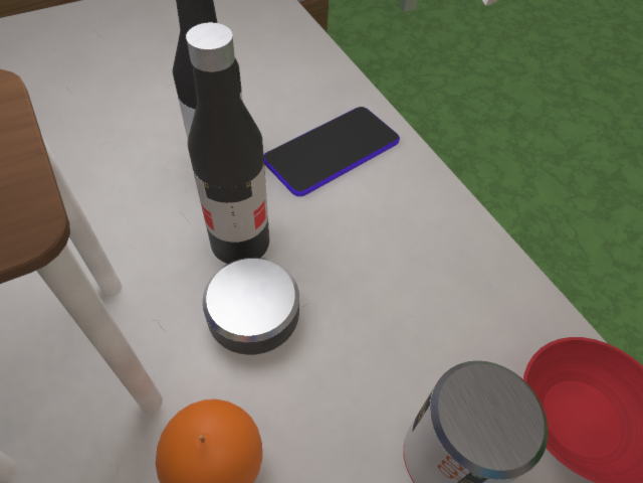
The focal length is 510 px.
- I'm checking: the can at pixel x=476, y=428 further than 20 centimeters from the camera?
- Yes
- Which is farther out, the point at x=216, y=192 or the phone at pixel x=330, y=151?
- The phone at pixel x=330, y=151
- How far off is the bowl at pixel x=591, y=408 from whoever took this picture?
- 44 centimeters
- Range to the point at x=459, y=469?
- 31 centimeters
